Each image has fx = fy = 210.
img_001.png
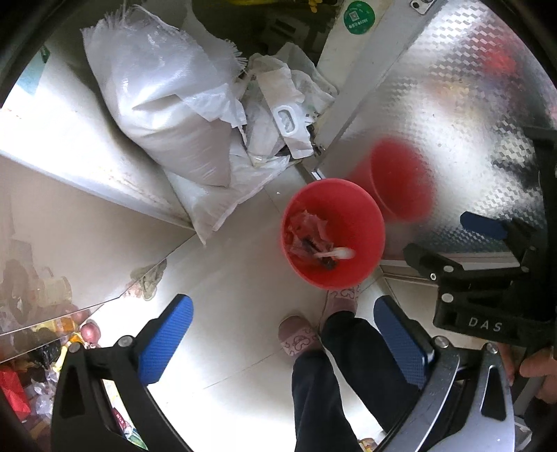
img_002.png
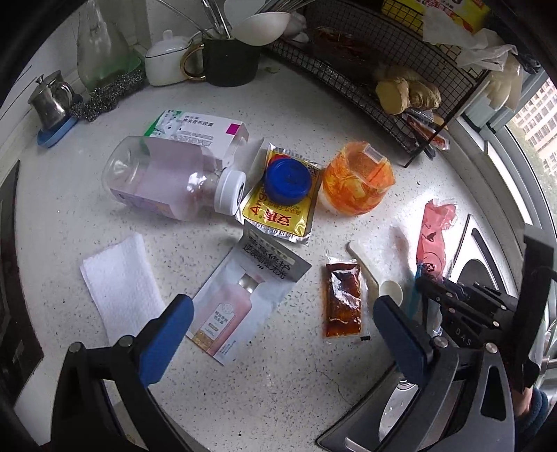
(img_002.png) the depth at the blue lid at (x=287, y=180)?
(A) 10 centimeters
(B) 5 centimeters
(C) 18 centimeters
C
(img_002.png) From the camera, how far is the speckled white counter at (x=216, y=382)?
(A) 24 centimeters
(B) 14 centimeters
B
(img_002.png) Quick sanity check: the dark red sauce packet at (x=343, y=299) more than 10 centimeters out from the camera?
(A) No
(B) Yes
B
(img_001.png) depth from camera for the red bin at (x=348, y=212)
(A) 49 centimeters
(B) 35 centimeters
A
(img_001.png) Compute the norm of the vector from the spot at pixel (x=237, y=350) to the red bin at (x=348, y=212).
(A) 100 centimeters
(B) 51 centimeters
B
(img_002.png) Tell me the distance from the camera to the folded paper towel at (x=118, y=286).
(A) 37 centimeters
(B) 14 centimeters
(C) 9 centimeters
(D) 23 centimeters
B
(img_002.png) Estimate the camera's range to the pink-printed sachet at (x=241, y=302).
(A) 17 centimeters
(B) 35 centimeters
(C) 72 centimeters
A
